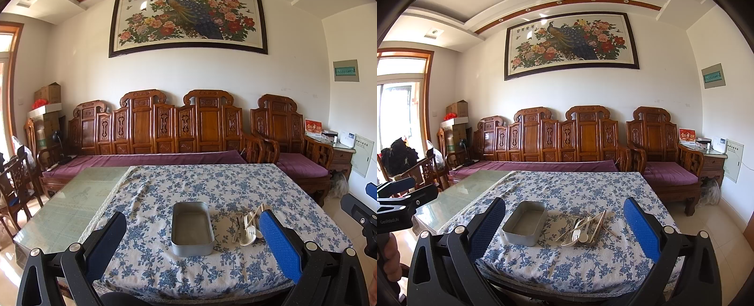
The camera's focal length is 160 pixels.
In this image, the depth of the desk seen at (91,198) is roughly 0.69 m.
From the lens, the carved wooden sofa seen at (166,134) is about 1.70 m away.
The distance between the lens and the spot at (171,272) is 0.35 m.
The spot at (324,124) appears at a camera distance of 1.67 m.
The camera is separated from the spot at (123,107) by 1.69 m.
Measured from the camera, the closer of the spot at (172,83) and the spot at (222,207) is the spot at (222,207).
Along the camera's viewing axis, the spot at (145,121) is 1.70 m out.
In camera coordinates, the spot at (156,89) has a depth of 1.65 m.
